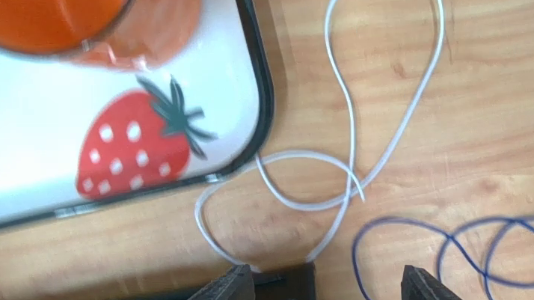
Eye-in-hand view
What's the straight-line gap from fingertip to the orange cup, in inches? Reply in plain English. 8.3 inches away.
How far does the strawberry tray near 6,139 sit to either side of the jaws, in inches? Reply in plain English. Roughly 7.5 inches to the left for the strawberry tray near 6,139.
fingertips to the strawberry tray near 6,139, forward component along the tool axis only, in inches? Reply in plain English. It's 5.3 inches.
